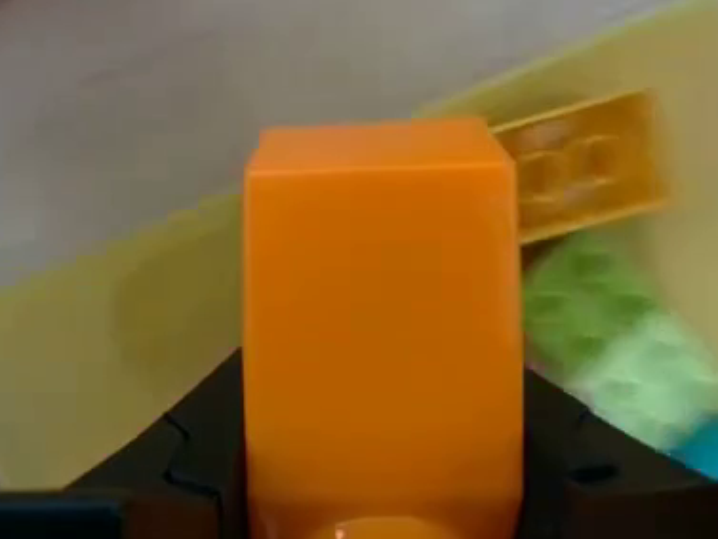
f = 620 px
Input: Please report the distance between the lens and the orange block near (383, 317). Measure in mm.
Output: 70 millimeters
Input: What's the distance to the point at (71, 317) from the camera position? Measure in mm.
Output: 196 millimeters
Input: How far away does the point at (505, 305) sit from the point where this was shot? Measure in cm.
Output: 7.1 centimeters
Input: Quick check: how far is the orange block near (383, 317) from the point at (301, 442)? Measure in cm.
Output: 1.7 centimeters
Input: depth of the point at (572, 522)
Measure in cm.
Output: 6.2 centimeters
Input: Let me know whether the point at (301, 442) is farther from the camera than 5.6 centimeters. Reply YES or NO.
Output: YES
